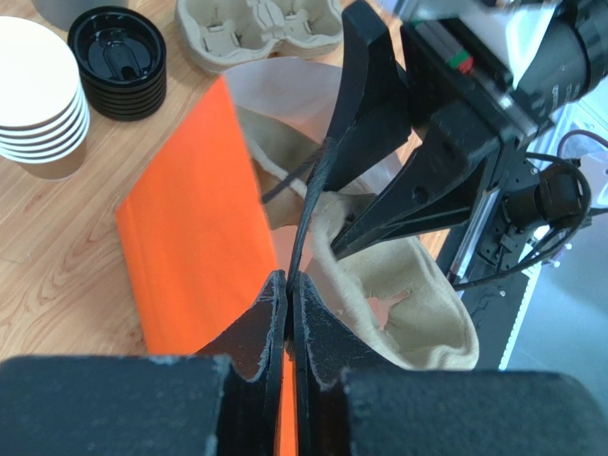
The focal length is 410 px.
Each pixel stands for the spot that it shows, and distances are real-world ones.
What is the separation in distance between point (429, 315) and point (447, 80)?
0.141 meters

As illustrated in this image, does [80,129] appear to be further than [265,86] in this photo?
Yes

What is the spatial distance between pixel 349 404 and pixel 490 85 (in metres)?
0.143

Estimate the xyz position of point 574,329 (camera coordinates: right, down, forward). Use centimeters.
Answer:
(42.3, 15.9, 64.9)

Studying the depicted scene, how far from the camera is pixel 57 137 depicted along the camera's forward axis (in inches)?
12.95

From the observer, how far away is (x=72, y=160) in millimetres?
389

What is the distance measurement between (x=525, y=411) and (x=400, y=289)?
228 millimetres

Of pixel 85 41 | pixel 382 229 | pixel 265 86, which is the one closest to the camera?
pixel 382 229

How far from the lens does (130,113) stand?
17.48 inches

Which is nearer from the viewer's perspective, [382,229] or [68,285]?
[382,229]

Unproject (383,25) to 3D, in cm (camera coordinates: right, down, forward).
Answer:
(3.1, -7.9, 16.1)

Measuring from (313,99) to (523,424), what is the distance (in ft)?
0.937

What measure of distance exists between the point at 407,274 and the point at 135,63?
0.349 metres

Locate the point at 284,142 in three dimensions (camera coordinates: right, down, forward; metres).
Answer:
(-0.014, -0.059, 0.288)

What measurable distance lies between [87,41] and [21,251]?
22.1 cm

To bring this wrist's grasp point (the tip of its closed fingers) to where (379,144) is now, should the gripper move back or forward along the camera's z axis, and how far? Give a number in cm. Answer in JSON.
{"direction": "forward", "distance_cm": 7.9}

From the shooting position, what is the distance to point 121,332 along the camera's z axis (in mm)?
423

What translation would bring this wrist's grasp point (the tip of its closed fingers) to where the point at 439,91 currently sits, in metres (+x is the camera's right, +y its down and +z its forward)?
(0.057, -0.073, 0.011)

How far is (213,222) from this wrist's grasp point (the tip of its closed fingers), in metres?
0.112

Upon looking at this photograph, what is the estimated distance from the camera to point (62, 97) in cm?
30.6

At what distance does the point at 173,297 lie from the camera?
31.4 cm

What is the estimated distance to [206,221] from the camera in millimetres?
252

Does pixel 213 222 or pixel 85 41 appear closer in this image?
pixel 213 222

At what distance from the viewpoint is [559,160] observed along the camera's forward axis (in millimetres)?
528

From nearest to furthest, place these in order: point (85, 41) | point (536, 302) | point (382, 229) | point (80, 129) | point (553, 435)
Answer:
point (553, 435), point (382, 229), point (80, 129), point (85, 41), point (536, 302)

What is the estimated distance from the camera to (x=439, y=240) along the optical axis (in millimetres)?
599

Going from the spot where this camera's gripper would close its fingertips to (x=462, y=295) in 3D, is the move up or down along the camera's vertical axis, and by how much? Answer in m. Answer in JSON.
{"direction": "down", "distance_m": 0.075}
